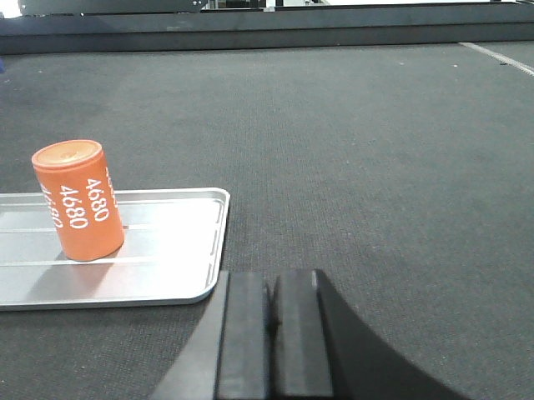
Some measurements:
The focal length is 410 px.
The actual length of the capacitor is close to 9.0 cm.
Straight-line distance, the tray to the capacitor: 7.5 cm.
